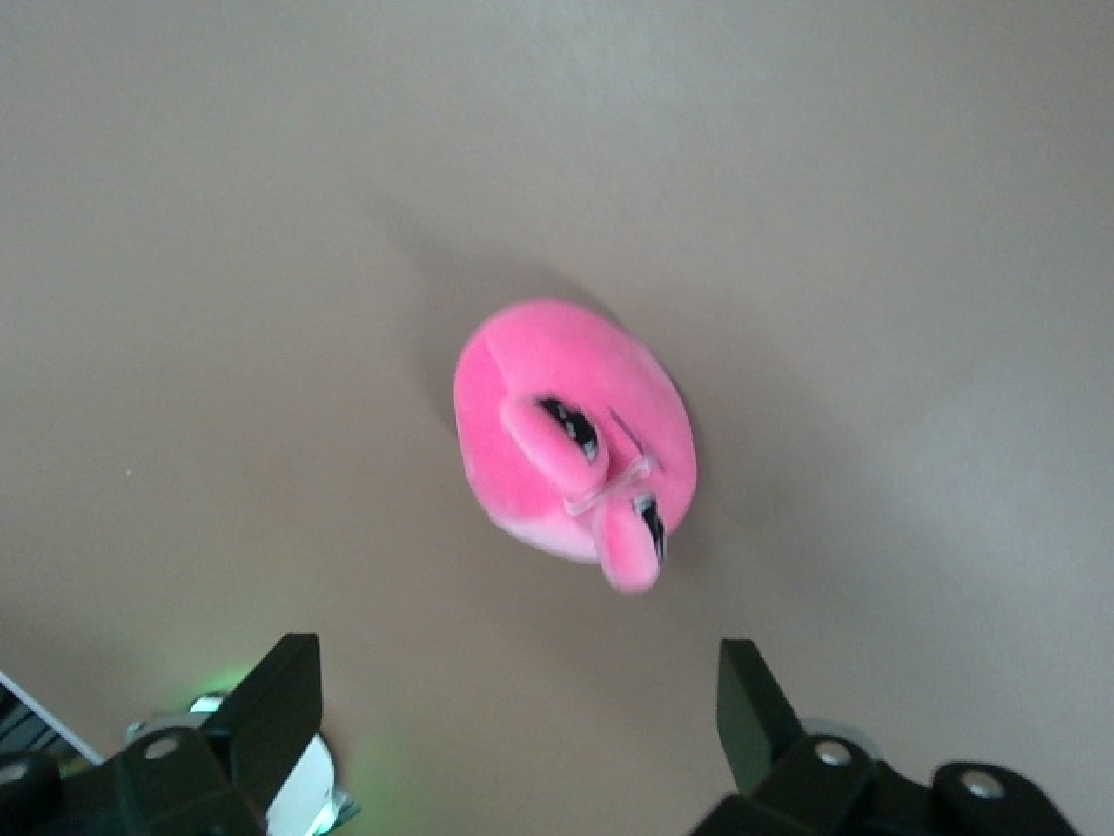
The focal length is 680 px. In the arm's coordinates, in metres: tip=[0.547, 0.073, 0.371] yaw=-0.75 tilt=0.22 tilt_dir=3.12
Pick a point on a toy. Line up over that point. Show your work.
Toy: pixel (571, 432)
Where the gripper would land: (602, 463)
Error right in the picture ~ -0.015 m
Error up in the picture ~ 0.016 m
Picture right, in the arm's axes = (cos(yaw), sin(yaw)) = (cos(-0.75), sin(-0.75)) = (0.732, -0.682)
Picture up, in the arm's axes = (-sin(yaw), cos(yaw)) = (0.682, 0.732)
Move = error right * picture right + error up * picture up = -0.015 * (0.732, -0.682) + 0.016 * (0.682, 0.732) = (0.000, 0.022) m
Target = tip + move = (0.547, 0.073) + (0.000, 0.022) = (0.547, 0.095) m
Distance to move = sqrt(0.000**2 + 0.022**2) = 0.022 m
Lined up before the move (within 0.02 m)? 0.022 >= 0.02, so no
